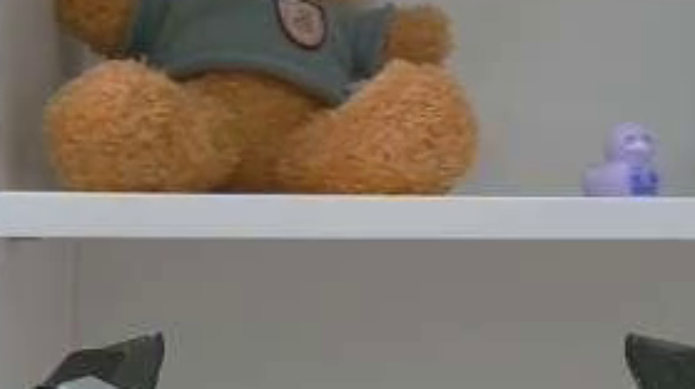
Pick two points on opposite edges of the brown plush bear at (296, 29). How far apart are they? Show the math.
Physical size: about 21.6 cm
Endpoints: (64, 27), (447, 31)
Size in the image = sqrt((447 - 64)^2 + (31 - 27)^2) = 383 px
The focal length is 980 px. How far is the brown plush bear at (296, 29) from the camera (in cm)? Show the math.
Distance = focal length * physical size / size in the image = 980 * 21.6 / 383 = 55.3 cm
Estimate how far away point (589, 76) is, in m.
0.677
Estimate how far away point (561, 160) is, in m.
0.669
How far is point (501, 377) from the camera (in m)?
0.649
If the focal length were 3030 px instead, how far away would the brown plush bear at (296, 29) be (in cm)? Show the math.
Distance = focal length * physical size / size in the image = 3030 * 21.6 / 383 = 170.9 cm
